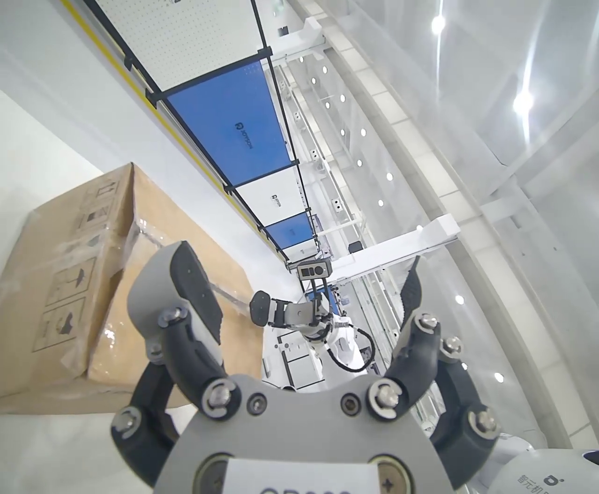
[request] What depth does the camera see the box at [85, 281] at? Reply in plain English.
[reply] Around 0.17 meters.
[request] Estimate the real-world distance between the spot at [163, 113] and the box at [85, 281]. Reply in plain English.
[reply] Close to 2.56 meters.
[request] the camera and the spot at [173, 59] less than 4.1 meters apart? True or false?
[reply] true
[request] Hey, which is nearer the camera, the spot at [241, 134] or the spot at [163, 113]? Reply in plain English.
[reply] It's the spot at [163, 113].
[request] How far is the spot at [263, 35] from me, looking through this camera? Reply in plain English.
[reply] Roughly 1.77 meters.
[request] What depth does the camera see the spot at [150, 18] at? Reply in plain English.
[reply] That's 1.44 meters.
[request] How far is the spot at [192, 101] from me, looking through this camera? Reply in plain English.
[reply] 2.05 meters from the camera.
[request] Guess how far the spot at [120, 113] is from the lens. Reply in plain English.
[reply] It's 1.43 meters away.
